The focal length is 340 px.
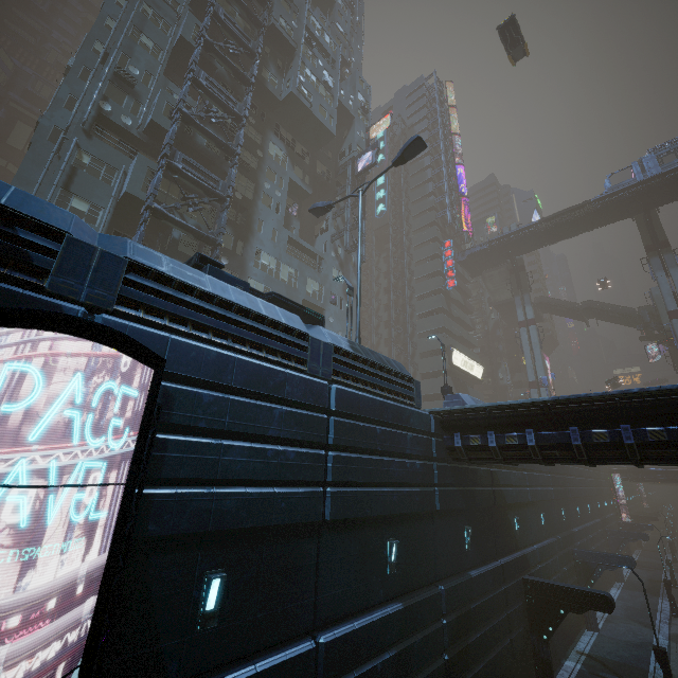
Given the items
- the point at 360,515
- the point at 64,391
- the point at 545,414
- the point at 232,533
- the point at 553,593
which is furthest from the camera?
the point at 553,593

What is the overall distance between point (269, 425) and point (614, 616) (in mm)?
35532

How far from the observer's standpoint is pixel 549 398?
37.2ft

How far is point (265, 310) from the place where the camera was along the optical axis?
941 centimetres

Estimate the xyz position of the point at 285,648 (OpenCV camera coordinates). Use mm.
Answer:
(-1146, 6638, 7262)

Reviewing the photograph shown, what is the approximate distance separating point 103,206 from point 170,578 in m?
21.2

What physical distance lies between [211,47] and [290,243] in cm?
1534

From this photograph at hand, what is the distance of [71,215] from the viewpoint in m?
6.71

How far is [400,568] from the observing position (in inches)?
422

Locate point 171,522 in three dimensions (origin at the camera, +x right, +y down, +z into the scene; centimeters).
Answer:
(-298, 326, 602)

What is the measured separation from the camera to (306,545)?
8.28 metres

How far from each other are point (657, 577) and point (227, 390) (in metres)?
55.3

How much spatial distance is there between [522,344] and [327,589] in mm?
48225

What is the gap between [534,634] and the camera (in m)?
16.2

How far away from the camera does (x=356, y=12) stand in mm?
54719

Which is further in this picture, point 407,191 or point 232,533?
point 407,191

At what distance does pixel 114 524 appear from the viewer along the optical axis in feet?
16.6

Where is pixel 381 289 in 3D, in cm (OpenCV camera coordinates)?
(708, -813, 5594)

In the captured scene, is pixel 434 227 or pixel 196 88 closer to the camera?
pixel 196 88

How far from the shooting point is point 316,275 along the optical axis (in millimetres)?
32625

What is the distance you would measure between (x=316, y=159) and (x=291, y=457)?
1437 inches

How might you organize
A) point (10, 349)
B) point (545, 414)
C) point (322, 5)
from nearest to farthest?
1. point (10, 349)
2. point (545, 414)
3. point (322, 5)

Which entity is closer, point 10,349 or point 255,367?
point 10,349
